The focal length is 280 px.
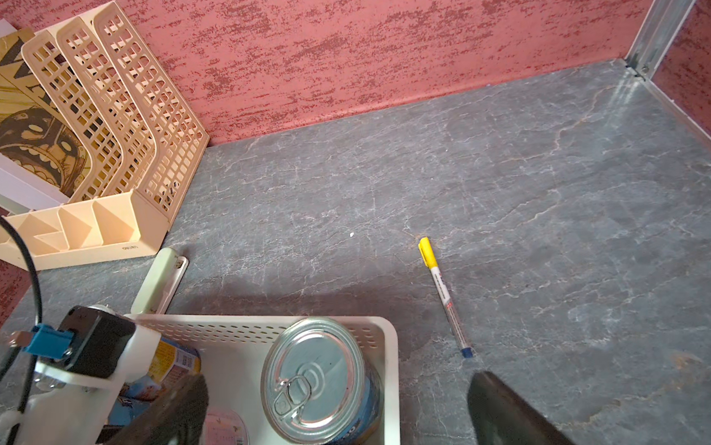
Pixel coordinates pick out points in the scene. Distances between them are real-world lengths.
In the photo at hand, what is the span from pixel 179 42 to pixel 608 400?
768mm

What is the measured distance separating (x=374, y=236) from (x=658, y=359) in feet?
0.987

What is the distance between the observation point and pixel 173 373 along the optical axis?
309mm

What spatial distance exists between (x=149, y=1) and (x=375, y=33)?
39.6cm

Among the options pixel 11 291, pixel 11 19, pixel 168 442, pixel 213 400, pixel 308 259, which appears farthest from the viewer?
pixel 11 291

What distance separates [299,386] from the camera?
21.7 centimetres

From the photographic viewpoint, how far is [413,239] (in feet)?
1.316

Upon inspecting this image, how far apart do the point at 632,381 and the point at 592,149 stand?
286 mm

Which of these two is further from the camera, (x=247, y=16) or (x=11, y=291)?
(x=11, y=291)

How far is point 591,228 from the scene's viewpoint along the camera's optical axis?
36.1 centimetres

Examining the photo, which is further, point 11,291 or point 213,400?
point 11,291

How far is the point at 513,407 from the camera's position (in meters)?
0.076

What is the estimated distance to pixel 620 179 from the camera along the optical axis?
0.391 meters

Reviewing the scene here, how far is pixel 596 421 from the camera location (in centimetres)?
26.1

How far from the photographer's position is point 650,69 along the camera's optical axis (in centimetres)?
53.0

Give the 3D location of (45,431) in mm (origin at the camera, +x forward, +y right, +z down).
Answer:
(150, -184, 115)

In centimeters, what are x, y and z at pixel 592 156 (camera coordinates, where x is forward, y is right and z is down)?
(41.9, 32.2, -8.4)

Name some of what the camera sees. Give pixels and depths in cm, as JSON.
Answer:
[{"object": "metal-topped can", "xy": [319, 380], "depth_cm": 21.8}, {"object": "beige stapler-like bar", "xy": [156, 279], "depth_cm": 40.2}, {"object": "yellow-capped pen", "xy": [446, 296], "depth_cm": 33.7}]
